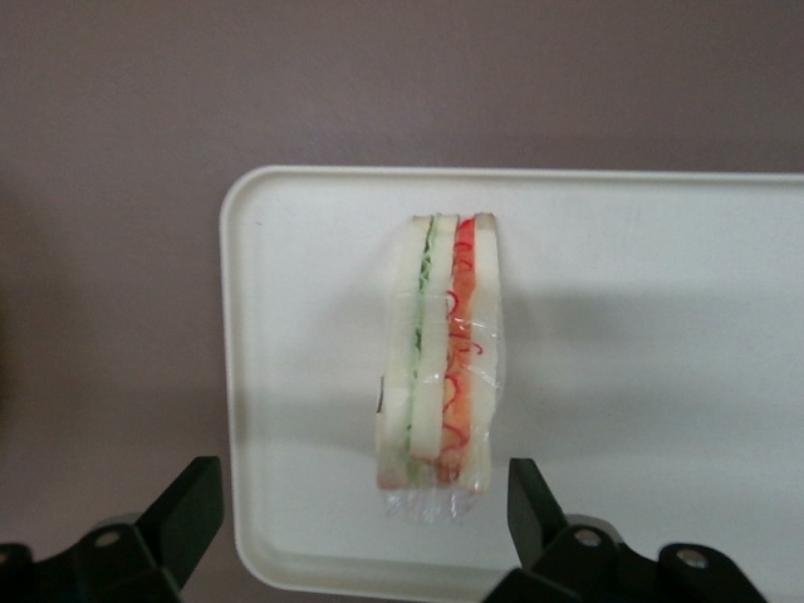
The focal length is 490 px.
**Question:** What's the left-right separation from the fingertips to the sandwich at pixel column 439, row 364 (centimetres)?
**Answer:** From here, 2.7 cm right.

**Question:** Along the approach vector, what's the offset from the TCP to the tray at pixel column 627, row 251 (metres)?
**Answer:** Around 0.119 m to go.

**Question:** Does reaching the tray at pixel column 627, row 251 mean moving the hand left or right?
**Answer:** Should be right.

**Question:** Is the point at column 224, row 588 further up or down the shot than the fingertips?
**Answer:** In the shot, the point at column 224, row 588 appears further down.

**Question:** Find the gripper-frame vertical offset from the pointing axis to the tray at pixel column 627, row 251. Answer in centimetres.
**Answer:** Shift 6.5 cm up.

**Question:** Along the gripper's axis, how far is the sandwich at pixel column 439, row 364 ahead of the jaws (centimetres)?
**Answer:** I'd say 5.0 cm.

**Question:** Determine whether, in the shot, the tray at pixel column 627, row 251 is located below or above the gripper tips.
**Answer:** The tray at pixel column 627, row 251 appears above the gripper tips in the shot.

